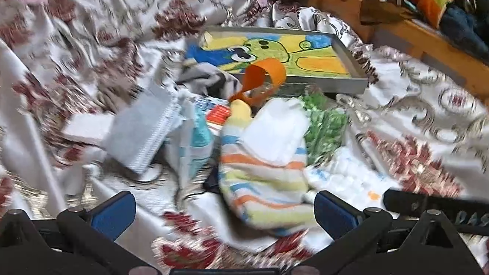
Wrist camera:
distance from the grey face mask at (144,130) to the striped cloth at (262,186) (centimetres)? Answer in a sentence.
The real-world distance between the grey face mask and the striped cloth at (262,186) is approximately 13.5 cm.
Which is nearer in depth, the folded white cloth at (277,130) or the orange cup? Answer in a sentence.
Between the folded white cloth at (277,130) and the orange cup, the one that comes first in depth is the folded white cloth.
What width must the gripper clear to close on the folded white cloth at (277,130) (centimetres)? Answer in a sentence.
For the folded white cloth at (277,130), the width is 6.4 cm.
Depth estimate for the white printed cloth at (351,182), please. Answer in centimetres. Answer in a sentence.
The z-distance from the camera to the white printed cloth at (351,182) is 29.4 cm.
Checking: how far is the blue-white packet from my camera right now (centimetres)? Answer in a sentence.
By my estimate, the blue-white packet is 27.4 cm from the camera.
Quick one: depth of the striped cloth at (262,186) (centimetres)? Answer in a sentence.
From where the picture was taken, the striped cloth at (262,186) is about 28.8 cm away.
Work out how far the grey face mask is from the camera's viewpoint. Answer in centimetres. Answer in a sentence.
From the viewpoint of this photo, the grey face mask is 27.0 cm away.
